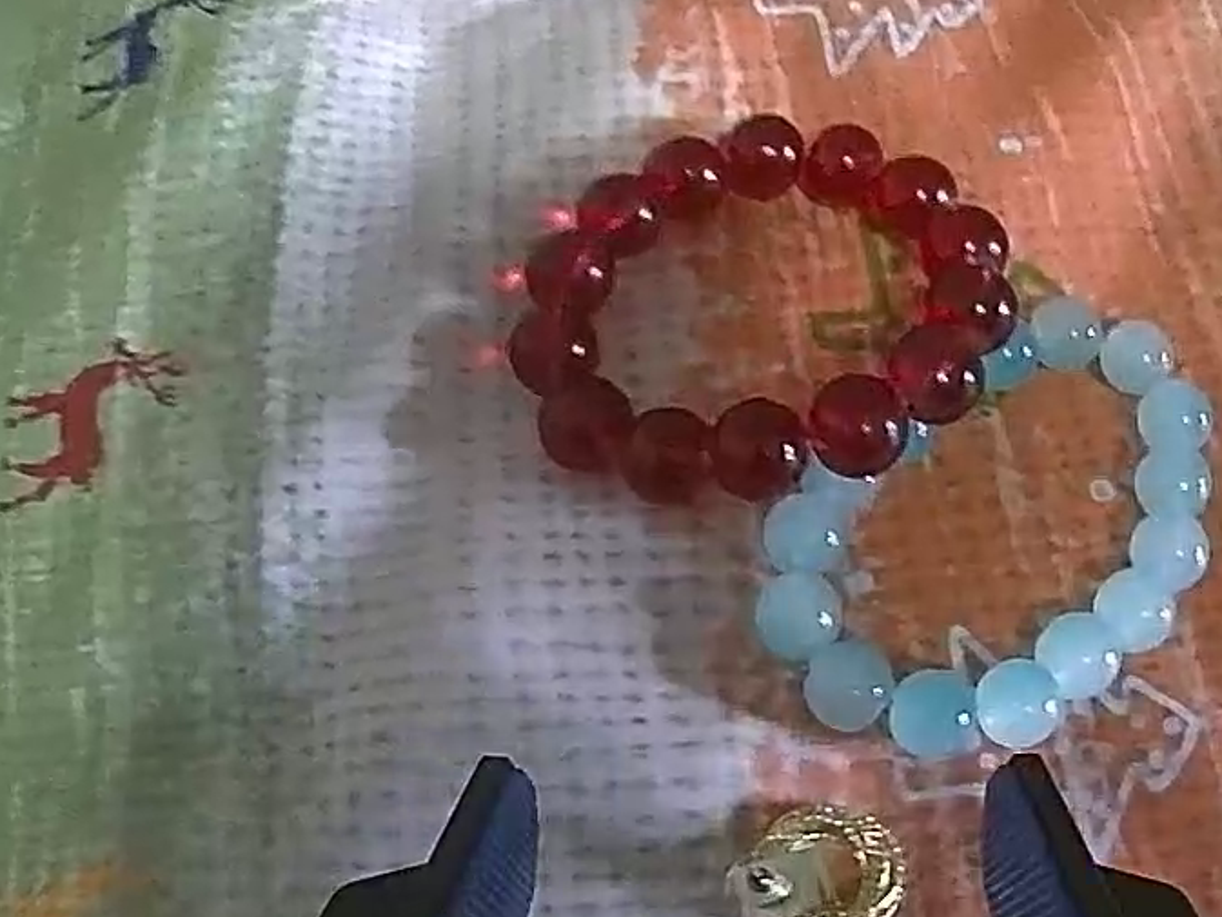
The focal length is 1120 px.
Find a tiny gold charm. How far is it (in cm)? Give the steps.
Position in the image: (823, 876)
Edge pixels: (736, 904), (899, 850)
Size in pixels = sqrt((899 - 736)^2 + (904 - 850)^2) = 172 px
Actual size ≈ 2.2 cm
Distance = focal length * actual size / size in pixels = 1120 * 2.2 / 172 = 14.3 cm
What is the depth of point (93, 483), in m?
0.15
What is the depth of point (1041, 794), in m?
0.11
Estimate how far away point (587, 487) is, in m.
0.15
